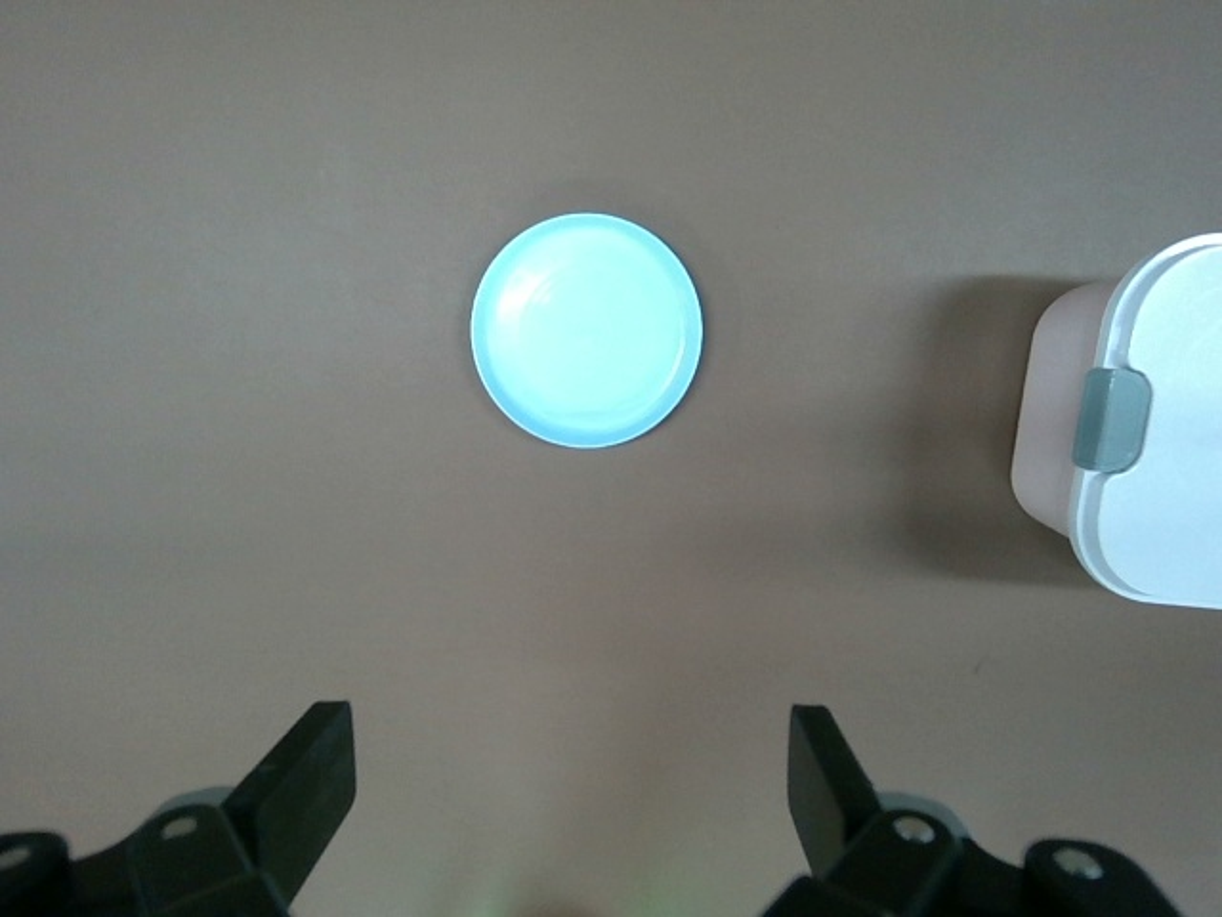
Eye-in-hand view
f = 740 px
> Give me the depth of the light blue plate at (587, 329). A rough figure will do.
61 cm or so.
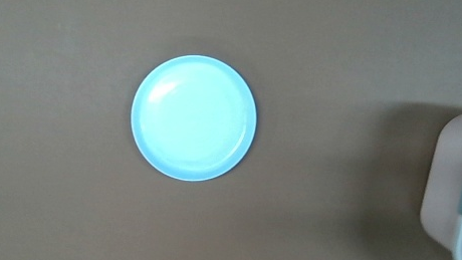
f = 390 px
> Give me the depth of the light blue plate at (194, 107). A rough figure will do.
59 cm or so.
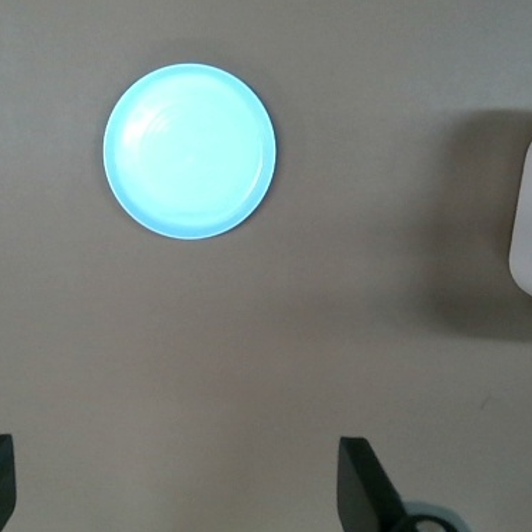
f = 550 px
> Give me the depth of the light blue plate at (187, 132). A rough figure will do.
60 cm or so.
